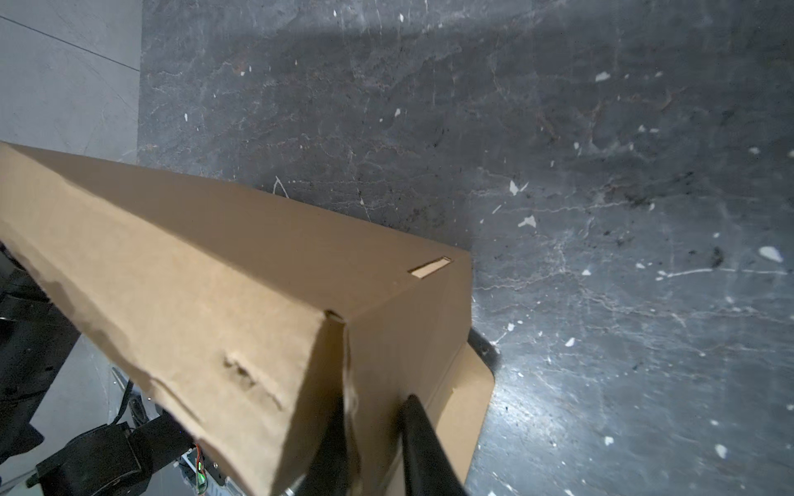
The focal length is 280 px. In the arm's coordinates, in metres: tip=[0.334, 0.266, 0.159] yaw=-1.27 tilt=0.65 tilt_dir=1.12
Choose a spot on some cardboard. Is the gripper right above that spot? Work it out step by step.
Cardboard: at (191, 298)
Where the gripper would land: (466, 309)
Gap right in the picture ≈ -0.034 m
Gap up in the picture ≈ 0.039 m
Picture right, in the arm's axes = (cos(yaw), sin(yaw)) = (cos(-1.27), sin(-1.27)) = (0.296, -0.955)
Picture up, in the arm's axes = (-sin(yaw), cos(yaw)) = (0.955, 0.296)
Move = gap right * picture right + gap up * picture up = -0.034 * (0.296, -0.955) + 0.039 * (0.955, 0.296) = (0.027, 0.044) m
New position = tip + move = (0.334, 0.266) + (0.027, 0.044) = (0.361, 0.310) m
Distance to move = sqrt(0.027^2 + 0.044^2) = 0.052 m
Lined up (within 0.02 m)? 0.052 >= 0.02, so no
